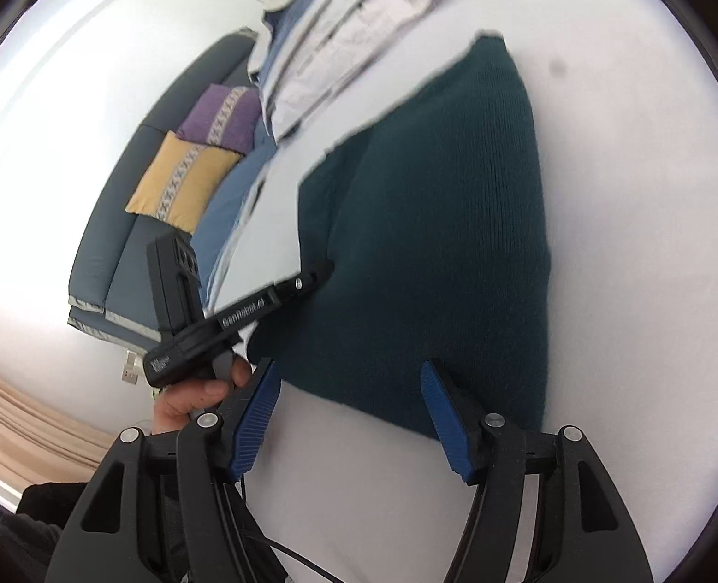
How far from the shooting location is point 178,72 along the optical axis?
1.089 m

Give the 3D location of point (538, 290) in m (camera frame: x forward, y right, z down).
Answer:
(0.105, 0.077, 0.000)

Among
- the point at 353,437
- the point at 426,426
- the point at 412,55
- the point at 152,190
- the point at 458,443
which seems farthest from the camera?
the point at 152,190

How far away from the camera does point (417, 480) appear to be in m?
0.124

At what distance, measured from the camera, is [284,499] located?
0.626 feet

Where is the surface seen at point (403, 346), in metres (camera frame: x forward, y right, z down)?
(0.152, 0.024, 0.030)

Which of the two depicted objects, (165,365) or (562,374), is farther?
(165,365)

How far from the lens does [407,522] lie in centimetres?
11.4

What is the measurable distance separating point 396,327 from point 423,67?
346 mm

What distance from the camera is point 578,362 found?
0.292 feet

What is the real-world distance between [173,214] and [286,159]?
64.1 centimetres

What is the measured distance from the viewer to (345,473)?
0.528 ft

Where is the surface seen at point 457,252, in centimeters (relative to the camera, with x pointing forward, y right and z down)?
(13.3, 4.8, -1.9)

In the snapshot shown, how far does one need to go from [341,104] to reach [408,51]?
0.193 m

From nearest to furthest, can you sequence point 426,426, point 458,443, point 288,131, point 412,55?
1. point 458,443
2. point 426,426
3. point 412,55
4. point 288,131

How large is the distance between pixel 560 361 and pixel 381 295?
10.7 cm

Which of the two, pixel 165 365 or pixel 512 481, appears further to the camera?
pixel 165 365

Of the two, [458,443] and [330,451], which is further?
[330,451]

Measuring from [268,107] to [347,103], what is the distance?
32.2 cm

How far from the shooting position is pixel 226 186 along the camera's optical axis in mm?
817

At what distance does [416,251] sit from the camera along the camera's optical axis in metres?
0.153

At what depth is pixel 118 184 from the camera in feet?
2.951

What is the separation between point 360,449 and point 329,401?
0.156ft
